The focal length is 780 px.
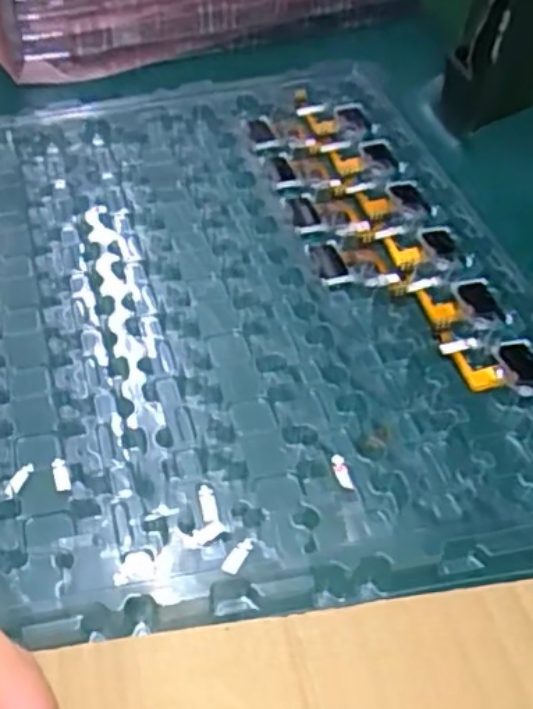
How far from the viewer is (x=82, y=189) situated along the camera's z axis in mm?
490

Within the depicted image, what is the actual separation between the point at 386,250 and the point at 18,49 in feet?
1.037

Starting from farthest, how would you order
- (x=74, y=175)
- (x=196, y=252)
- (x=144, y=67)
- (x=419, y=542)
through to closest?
1. (x=144, y=67)
2. (x=74, y=175)
3. (x=196, y=252)
4. (x=419, y=542)

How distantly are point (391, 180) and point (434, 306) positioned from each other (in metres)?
0.112

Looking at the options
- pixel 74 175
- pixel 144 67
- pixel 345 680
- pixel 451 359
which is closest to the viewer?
pixel 345 680

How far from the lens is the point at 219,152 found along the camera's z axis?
1.707 ft

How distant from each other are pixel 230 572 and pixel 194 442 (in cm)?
7.7

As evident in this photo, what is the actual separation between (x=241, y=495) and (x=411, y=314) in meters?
0.140

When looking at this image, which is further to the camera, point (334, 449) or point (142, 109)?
point (142, 109)

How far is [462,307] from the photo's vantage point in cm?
41.1

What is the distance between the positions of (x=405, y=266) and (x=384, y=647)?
0.223 meters

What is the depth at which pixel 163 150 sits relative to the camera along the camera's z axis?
517 millimetres

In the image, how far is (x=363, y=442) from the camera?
34.5 centimetres

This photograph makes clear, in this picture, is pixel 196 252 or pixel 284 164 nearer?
pixel 196 252

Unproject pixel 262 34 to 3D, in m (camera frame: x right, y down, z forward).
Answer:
(-0.009, -0.226, 0.637)

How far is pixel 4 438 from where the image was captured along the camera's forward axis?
33.4 cm

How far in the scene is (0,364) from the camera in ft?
1.208

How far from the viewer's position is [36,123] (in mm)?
524

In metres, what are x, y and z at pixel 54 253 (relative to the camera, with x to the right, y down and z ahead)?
(-0.117, -0.053, 0.432)

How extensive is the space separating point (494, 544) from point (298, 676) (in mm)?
92

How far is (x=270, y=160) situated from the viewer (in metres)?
0.513

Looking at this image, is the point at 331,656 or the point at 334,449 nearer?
the point at 331,656

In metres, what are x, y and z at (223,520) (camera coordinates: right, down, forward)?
(-0.017, 0.068, 0.312)
